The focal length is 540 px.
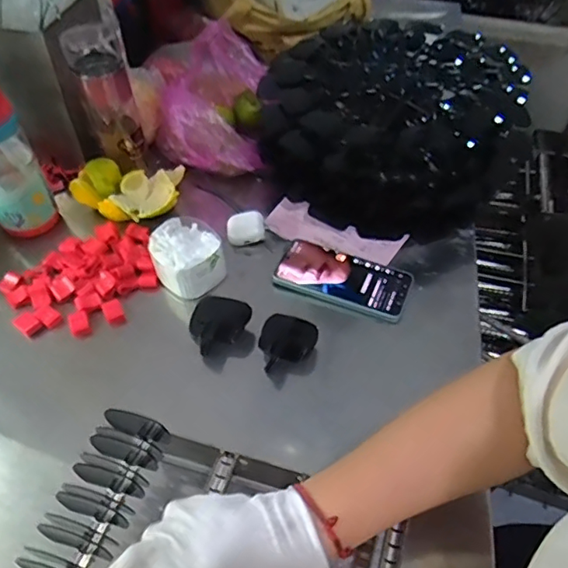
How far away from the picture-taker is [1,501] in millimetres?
495

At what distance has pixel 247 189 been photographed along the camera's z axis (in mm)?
788

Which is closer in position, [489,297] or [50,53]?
[50,53]

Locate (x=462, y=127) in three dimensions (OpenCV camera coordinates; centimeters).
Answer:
(23.8, -20.7, 72.5)

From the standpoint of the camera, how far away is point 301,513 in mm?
368

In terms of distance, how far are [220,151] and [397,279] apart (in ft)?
0.967

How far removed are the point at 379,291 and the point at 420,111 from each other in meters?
0.252

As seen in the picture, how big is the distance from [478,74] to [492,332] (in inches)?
18.71

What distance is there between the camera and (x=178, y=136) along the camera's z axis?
0.758 m

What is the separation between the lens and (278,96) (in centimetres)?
77.5

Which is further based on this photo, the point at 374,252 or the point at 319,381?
the point at 374,252

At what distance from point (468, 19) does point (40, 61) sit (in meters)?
0.939

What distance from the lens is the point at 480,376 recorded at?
0.388 metres

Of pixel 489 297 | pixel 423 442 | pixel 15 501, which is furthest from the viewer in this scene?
pixel 489 297

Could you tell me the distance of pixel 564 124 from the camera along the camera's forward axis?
179.2cm

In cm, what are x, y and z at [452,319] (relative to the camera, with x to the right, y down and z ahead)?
(20.5, 4.4, 64.5)

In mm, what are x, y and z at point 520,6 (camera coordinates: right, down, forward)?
(675, -784, 1573)

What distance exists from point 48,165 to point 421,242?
1.752 ft

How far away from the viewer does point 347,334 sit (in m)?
0.621

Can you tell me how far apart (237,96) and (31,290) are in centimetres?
43.3

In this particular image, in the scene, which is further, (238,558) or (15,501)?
(15,501)

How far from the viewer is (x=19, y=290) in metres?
0.657

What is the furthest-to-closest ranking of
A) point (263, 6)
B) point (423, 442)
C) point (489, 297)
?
point (489, 297)
point (263, 6)
point (423, 442)
